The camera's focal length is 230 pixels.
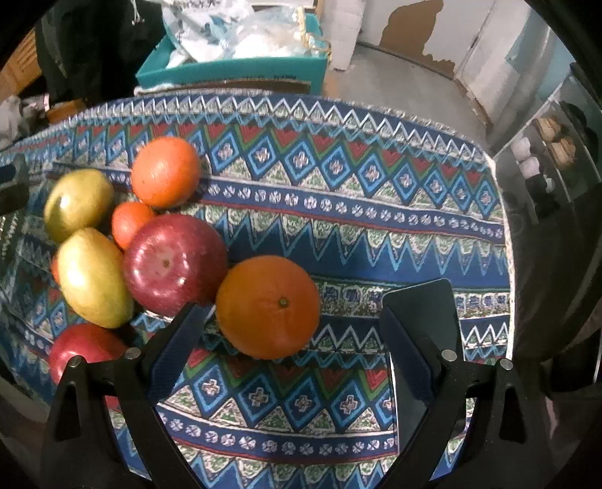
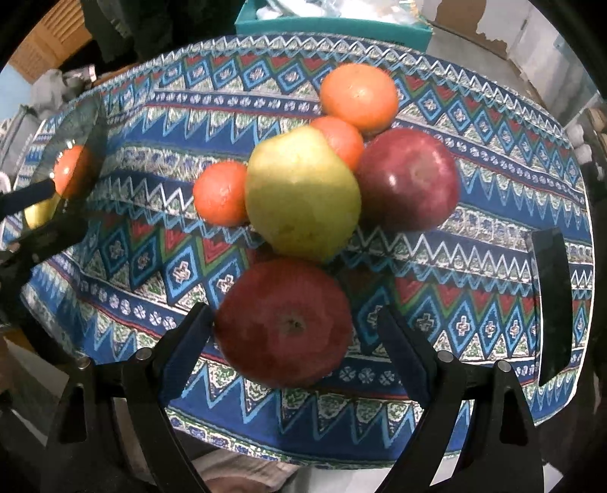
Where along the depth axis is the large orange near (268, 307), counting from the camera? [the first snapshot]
Depth: 4.6 in.
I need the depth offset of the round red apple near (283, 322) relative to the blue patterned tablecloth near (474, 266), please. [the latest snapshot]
About -2.0 in.
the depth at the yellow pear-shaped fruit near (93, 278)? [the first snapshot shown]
I'd estimate 4.2 in.
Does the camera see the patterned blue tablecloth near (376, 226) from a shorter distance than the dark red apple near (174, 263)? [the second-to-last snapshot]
Nope
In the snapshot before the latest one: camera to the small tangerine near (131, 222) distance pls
Approximately 5.7 in.
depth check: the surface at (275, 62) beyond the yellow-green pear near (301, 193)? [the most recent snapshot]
Yep
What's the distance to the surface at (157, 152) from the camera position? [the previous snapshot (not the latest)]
The depth is 5.8 in.
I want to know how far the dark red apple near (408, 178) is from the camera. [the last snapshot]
Depth: 4.4 in.
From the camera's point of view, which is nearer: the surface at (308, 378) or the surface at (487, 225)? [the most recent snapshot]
The surface at (308, 378) sits closer.
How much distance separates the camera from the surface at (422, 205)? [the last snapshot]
It's roughly 4.4 in from the lens.
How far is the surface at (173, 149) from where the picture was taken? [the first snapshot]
5.9 in from the camera.
